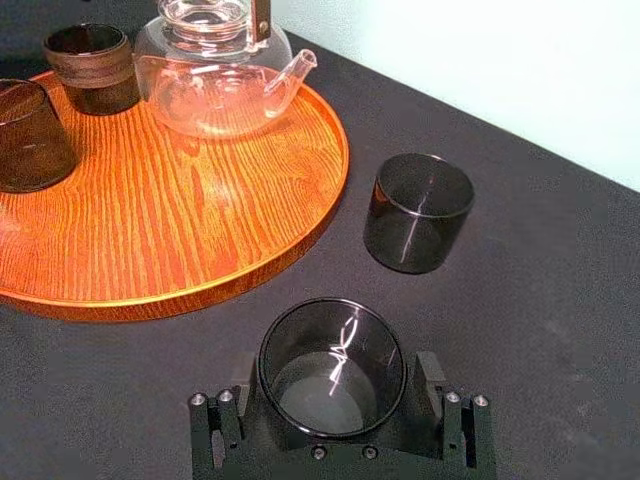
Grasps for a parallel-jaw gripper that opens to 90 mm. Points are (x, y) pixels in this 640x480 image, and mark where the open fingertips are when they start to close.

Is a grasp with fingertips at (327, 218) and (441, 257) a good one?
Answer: No

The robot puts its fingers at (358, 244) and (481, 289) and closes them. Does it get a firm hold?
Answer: No

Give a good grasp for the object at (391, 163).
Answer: [[357, 194], [476, 233]]

